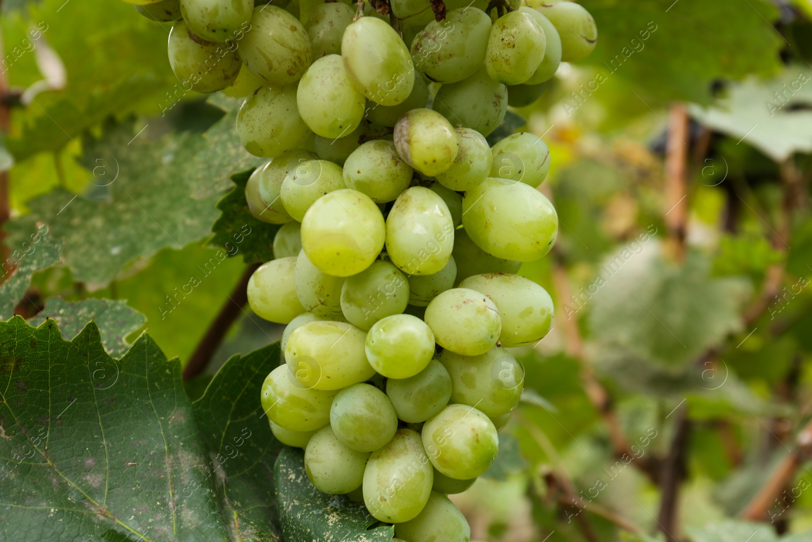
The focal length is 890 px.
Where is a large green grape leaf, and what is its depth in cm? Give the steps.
Location: (126, 203)
Opposite edges: (12, 231), (204, 143)
Span in pixels = sqrt((204 - 12)^2 + (231 - 143)^2) = 211 px
Physical span: about 7.5 cm
Depth = focal length * physical span / span in pixels = 890 * 7.5 / 211 = 31.6 cm
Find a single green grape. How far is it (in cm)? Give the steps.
Location: (398, 479)
Opposite edges: (386, 521), (410, 429)
Span in pixels = sqrt((410 - 386)^2 + (521 - 429)^2) = 95 px
Physical span: about 2.3 cm
Depth = focal length * physical span / span in pixels = 890 * 2.3 / 95 = 21.5 cm
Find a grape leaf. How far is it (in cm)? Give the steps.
Location: (664, 306)
Opposite edges: (588, 296), (738, 314)
Span in pixels = sqrt((738 - 588)^2 + (314 - 296)^2) = 151 px
Physical span: about 8.0 cm
Depth = focal length * physical span / span in pixels = 890 * 8.0 / 151 = 47.2 cm
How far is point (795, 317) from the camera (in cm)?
48.3
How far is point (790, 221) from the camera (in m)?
0.49
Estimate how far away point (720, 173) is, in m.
0.51
